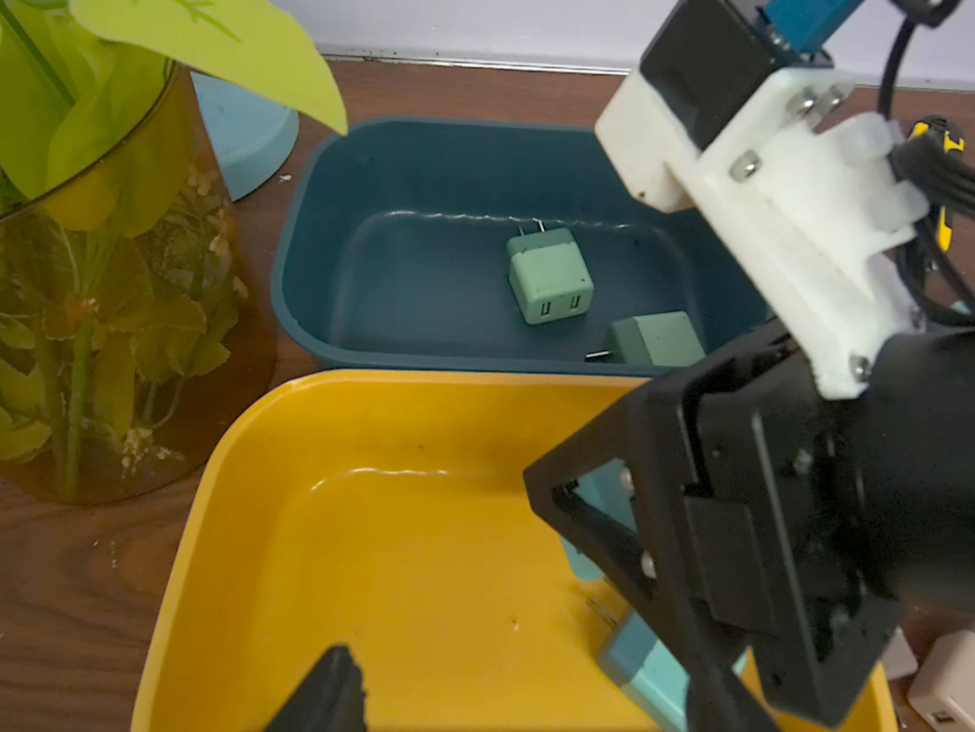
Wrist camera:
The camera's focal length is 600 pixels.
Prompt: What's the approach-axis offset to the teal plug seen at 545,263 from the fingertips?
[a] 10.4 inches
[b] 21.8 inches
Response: a

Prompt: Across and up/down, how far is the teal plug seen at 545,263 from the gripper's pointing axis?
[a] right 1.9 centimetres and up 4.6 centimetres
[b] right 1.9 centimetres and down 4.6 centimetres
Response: b

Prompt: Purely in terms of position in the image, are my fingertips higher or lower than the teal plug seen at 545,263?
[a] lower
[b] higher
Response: a

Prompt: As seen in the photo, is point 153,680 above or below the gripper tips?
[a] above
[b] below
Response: b

